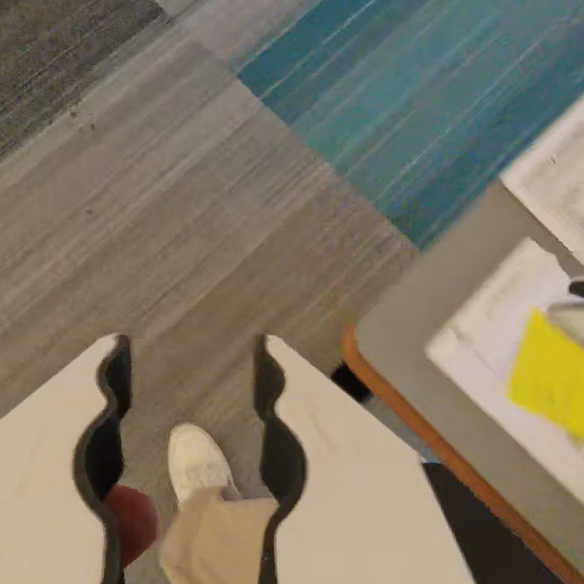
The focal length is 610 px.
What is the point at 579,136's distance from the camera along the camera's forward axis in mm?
564

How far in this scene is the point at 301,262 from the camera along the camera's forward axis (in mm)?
1238

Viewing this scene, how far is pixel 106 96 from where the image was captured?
1263mm

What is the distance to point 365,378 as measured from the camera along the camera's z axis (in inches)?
18.52

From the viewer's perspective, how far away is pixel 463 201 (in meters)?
1.375

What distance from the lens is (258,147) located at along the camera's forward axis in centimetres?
130.6

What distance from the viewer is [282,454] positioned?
0.318 feet

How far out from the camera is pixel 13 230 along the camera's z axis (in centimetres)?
111.5

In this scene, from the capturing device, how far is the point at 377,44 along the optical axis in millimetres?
1463
